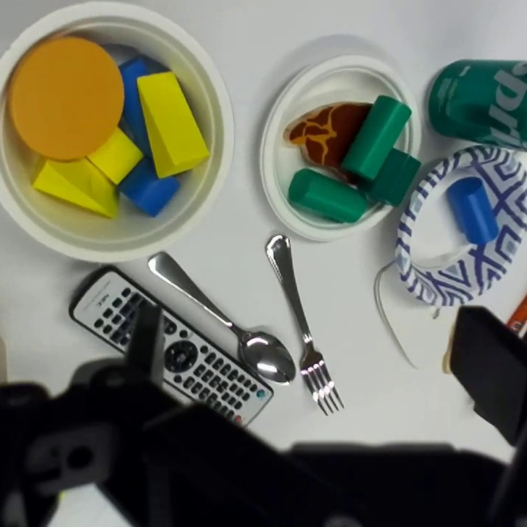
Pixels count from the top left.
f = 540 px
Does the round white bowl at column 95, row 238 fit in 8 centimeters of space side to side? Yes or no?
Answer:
No.
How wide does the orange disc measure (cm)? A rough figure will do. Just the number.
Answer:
7
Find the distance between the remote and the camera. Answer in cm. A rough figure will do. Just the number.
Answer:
46
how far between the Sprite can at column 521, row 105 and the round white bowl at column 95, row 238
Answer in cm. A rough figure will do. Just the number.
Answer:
31
